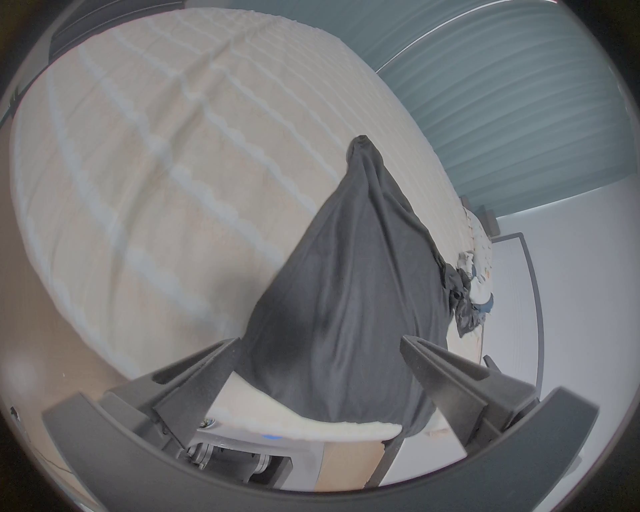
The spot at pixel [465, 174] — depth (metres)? roughly 1.159m
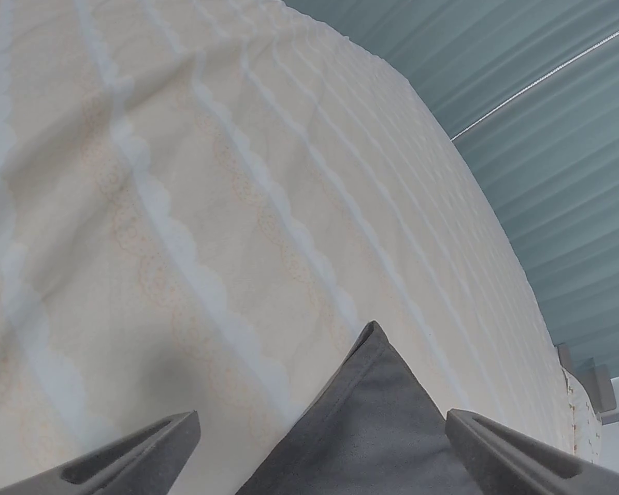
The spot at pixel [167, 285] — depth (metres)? roughly 0.114m
